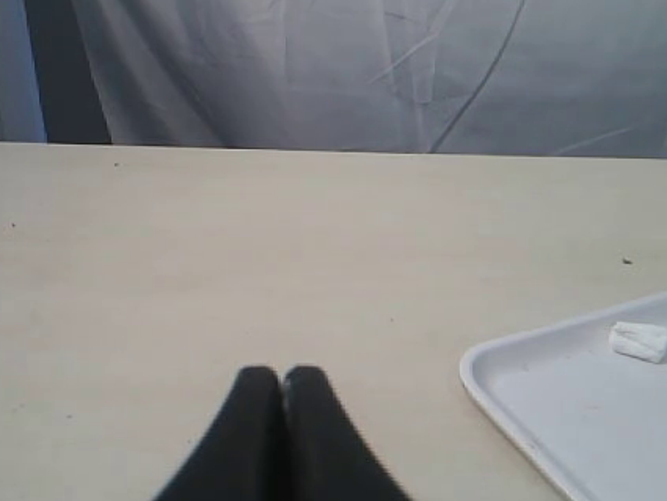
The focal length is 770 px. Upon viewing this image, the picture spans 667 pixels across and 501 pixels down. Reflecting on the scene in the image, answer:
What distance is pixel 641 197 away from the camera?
63.2 centimetres

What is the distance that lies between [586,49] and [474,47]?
105 mm

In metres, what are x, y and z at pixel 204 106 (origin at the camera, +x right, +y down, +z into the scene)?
(-0.141, -0.159, 0.834)

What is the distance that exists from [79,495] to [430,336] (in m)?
0.213

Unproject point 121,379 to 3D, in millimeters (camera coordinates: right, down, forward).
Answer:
(-113, 69, 410)

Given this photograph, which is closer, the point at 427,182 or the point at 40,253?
the point at 40,253

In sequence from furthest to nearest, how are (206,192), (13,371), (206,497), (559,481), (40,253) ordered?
(206,192), (40,253), (13,371), (559,481), (206,497)

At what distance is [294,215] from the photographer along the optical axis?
0.580 m

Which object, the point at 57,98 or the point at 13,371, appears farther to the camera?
the point at 57,98

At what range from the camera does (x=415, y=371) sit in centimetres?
43.0

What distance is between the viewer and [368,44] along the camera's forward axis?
2.530ft

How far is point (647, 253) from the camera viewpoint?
55.6cm

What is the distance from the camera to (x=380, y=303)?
0.484 metres

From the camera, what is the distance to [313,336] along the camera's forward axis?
1.482 ft

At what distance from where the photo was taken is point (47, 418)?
1.256 ft

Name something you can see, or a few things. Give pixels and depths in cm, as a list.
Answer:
- tray (562, 423): 39.8 cm

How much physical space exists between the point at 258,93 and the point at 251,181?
210mm

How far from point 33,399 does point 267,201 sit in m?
0.256
